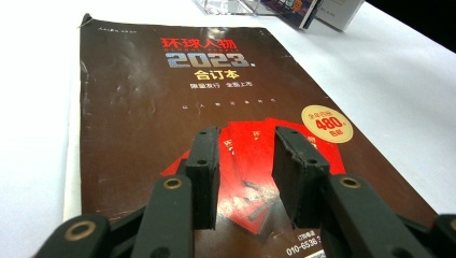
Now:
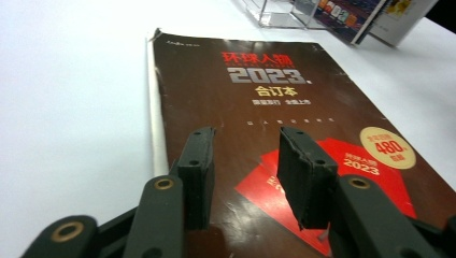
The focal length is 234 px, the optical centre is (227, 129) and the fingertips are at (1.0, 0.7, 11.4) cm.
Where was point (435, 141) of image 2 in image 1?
[373, 115]
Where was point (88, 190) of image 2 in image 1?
out of view
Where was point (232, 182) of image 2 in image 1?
[160, 167]
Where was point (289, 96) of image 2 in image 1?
[231, 79]
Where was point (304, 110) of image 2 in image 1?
[246, 92]
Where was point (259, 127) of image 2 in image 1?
[194, 110]
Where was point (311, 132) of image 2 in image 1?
[250, 113]
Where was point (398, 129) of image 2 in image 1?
[339, 106]
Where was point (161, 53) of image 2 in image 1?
[91, 39]
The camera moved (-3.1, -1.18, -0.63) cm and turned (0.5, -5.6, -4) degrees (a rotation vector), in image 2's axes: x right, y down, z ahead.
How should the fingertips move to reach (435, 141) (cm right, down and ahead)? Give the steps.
Same point in image 1: (373, 115)
Lens distortion: small
Corrected for the turn = (373, 115) rotated by (-0.5, 5.6, 4) degrees = (407, 128)
Parallax in x = 407 - 435 = -28 px
Pixels from centre = 407 - 227 = 180 px
Depth = (focal length * move right - pixels from centre * move ahead) / parallax = (234 * (-3.1) - 180 * (-0.63)) / (-28) = (-725.4 - (-113.4)) / (-28) = -612 / (-28) = 21.9 cm
Right of the camera ~ 19.6 cm
Down from the camera ~ 1.2 cm
From the fingertips = (right, down, depth) - fingertips = (19.6, 1.2, 21.9) - (1.0, 0.7, 11.4) = (18.6, 0.5, 10.5) cm
If I closed now, would that point be between the fingertips? no
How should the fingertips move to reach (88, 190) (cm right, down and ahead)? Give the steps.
Same point in image 1: out of view, so can't triangulate
Depth by eye ~ 12.6 cm
Right of the camera ~ -7.6 cm
Down from the camera ~ 3.4 cm
From the fingertips = (right, down, depth) - fingertips = (-7.6, 3.4, 12.6) - (1.0, 0.7, 11.4) = (-8.6, 2.7, 1.2) cm
If I closed now, would that point be between the fingertips? no
